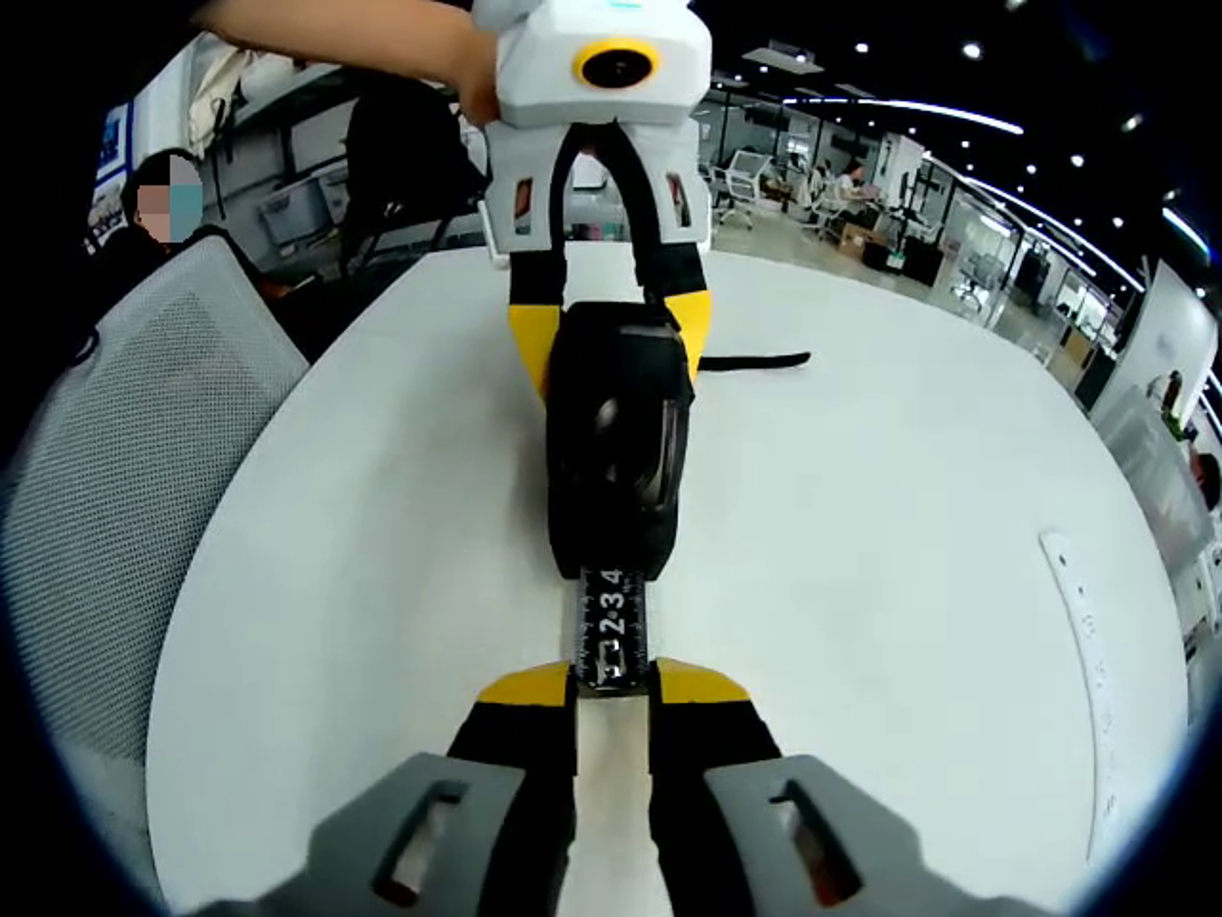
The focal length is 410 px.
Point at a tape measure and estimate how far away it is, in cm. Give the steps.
Pixel: (613, 644)
Edges: (577, 632), (646, 632)
Size in pixels = 646 − 577 = 69 px
Physical size ≈ 2.2 cm
Depth = focal length × physical size ÷ size in pixels = 410 × 2.2 ÷ 69 = 13.1 cm
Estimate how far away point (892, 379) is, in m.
0.281
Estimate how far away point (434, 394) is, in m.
0.227
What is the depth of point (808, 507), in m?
0.186
